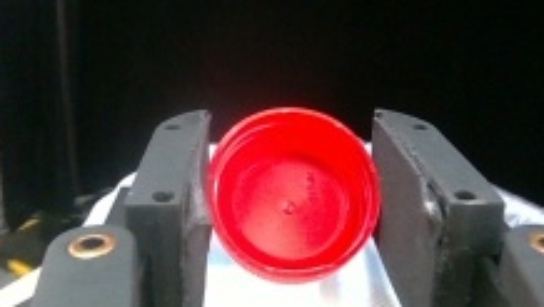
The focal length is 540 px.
The spot at pixel (51, 185) and the spot at pixel (410, 81): which of them is farther from the lens?
Options: the spot at pixel (51, 185) | the spot at pixel (410, 81)
Answer:
the spot at pixel (51, 185)
checking depth order, the spot at pixel (457, 93) or the spot at pixel (150, 8) nearer the camera?
Options: the spot at pixel (457, 93) | the spot at pixel (150, 8)
Answer:
the spot at pixel (457, 93)
Estimate depth: the spot at pixel (215, 103).
Options: 1.54 m | 0.75 m
Answer:
1.54 m
Given the spot at pixel (495, 133) and the spot at pixel (111, 126), return the one closer to the camera.
Options: the spot at pixel (495, 133) | the spot at pixel (111, 126)
Answer:
the spot at pixel (495, 133)
